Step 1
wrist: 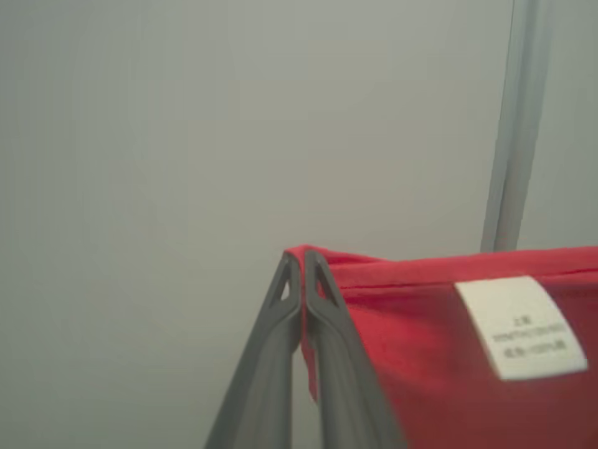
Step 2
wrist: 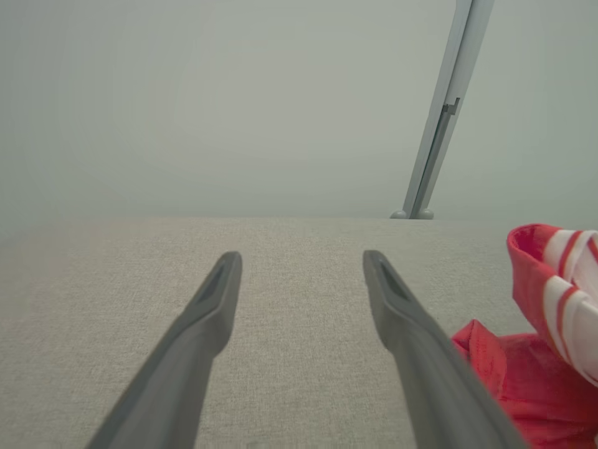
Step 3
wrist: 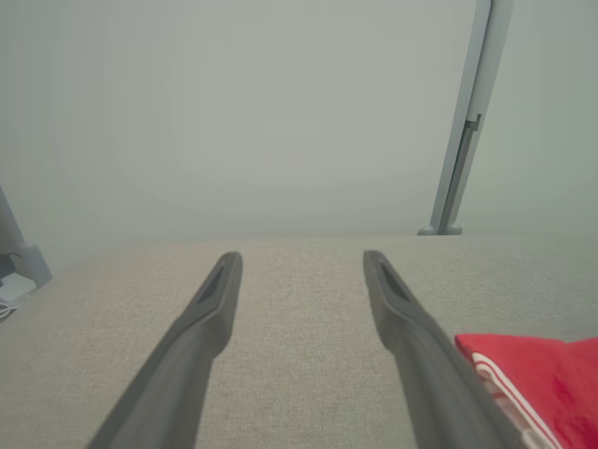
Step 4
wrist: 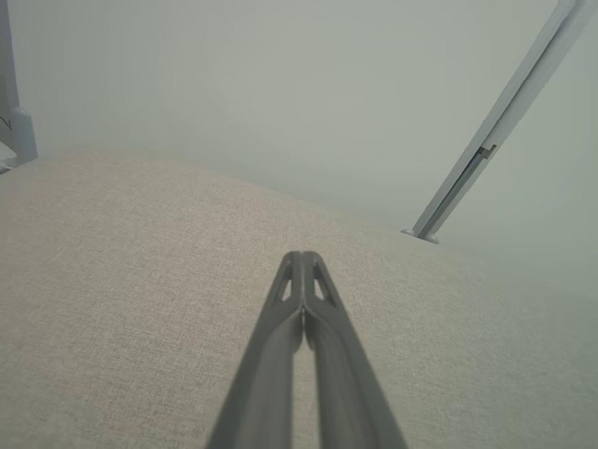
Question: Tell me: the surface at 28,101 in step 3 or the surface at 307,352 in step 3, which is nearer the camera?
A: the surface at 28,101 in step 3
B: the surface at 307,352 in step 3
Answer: B: the surface at 307,352 in step 3

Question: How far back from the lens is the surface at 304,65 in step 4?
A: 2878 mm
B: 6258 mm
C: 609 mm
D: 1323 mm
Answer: C: 609 mm

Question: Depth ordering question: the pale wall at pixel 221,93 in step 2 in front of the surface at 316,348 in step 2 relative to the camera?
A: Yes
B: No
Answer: B: No

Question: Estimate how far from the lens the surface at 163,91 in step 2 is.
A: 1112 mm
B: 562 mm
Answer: B: 562 mm

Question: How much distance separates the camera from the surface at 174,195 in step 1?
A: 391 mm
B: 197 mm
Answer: A: 391 mm

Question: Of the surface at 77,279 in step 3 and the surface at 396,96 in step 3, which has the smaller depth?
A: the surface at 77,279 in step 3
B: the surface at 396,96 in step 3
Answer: A: the surface at 77,279 in step 3

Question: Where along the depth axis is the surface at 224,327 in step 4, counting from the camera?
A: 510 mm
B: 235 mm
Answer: B: 235 mm

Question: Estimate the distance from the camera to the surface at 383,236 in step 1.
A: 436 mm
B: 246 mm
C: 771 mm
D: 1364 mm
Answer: A: 436 mm

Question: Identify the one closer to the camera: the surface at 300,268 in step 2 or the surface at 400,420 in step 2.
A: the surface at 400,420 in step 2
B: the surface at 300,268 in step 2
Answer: A: the surface at 400,420 in step 2

